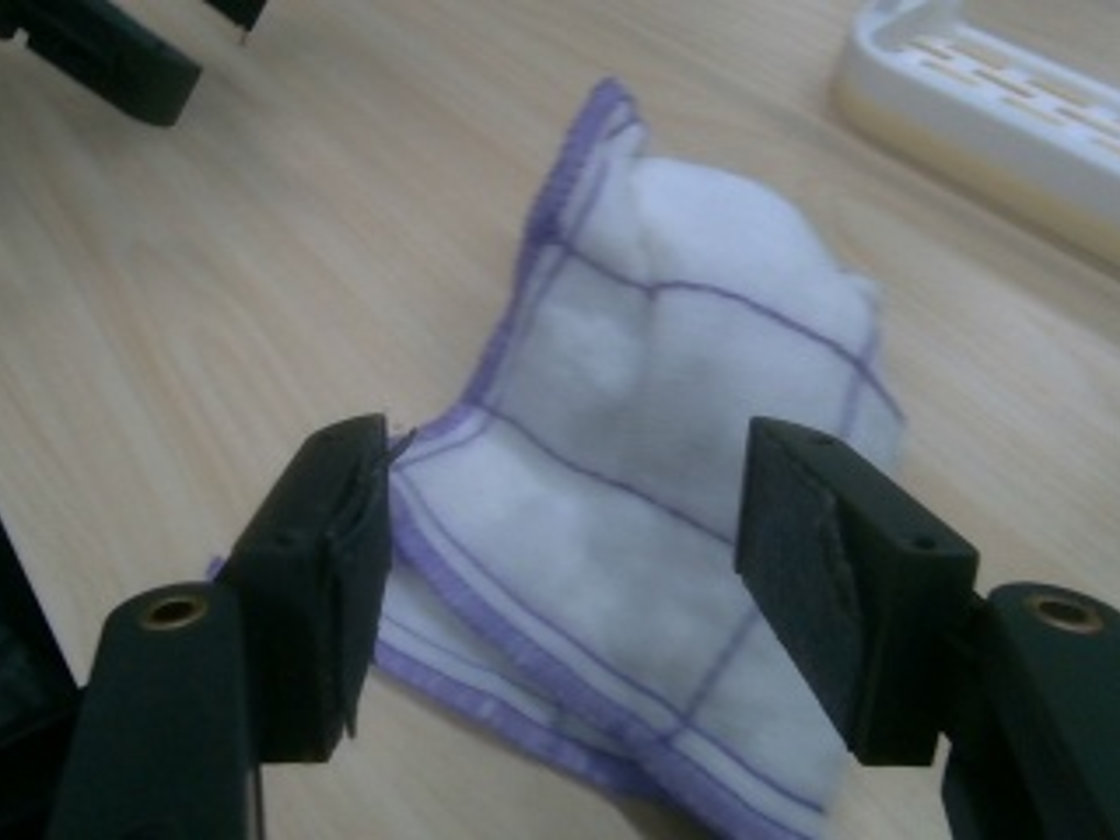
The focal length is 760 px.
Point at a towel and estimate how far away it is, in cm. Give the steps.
Location: (575, 624)
Endpoints: (550, 757), (818, 242)
Span in the image = √((818 - 550)² + (757 - 242)²) = 581 px
Actual span ≈ 11.8 cm
Distance = focal length · actual span / span in the image = 760 · 11.8 / 581 = 15.4 cm
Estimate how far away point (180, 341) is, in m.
0.22
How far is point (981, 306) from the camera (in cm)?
22.3
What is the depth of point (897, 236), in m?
0.24
